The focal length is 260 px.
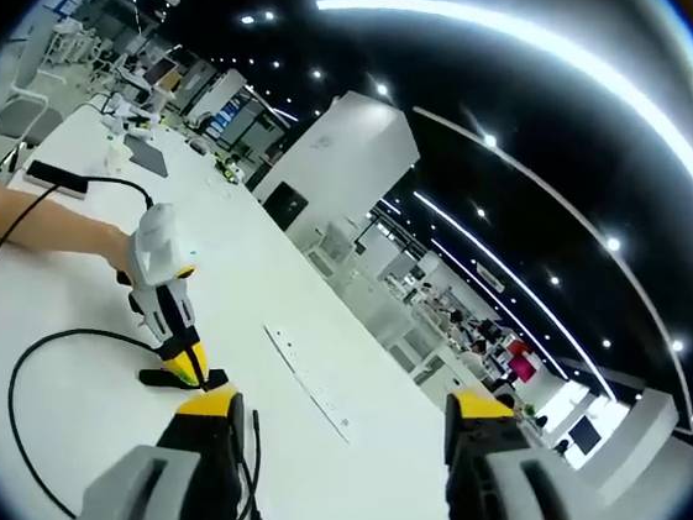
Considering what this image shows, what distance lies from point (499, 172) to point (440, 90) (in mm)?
1358

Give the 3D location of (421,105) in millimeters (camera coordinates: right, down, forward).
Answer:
(1003, -2057, 2917)

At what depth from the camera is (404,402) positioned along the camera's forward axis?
701mm

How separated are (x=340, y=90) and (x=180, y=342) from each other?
15.315ft

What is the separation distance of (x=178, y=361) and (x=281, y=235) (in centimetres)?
109.5

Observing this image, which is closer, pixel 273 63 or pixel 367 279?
pixel 367 279

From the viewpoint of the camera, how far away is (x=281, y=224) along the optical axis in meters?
2.913

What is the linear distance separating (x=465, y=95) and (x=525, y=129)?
0.763 meters

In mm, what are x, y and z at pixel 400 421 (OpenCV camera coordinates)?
(145, 424, 579)

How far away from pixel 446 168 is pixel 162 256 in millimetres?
4329

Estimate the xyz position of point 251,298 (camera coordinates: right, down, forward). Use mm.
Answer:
(-220, 88, 572)

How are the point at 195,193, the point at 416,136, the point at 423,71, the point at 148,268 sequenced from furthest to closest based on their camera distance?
the point at 416,136, the point at 423,71, the point at 195,193, the point at 148,268

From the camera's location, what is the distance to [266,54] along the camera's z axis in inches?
156.48

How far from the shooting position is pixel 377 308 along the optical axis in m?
1.184

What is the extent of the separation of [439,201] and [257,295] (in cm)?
479.5

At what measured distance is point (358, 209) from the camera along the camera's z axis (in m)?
3.532

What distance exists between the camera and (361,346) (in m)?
0.851

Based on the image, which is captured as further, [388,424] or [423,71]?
[423,71]

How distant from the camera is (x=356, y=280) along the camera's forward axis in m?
1.295

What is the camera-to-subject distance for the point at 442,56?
196.5cm

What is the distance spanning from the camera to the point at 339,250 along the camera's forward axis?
9.289 feet

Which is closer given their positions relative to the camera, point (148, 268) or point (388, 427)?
point (148, 268)

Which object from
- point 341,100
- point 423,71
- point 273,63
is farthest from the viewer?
point 273,63
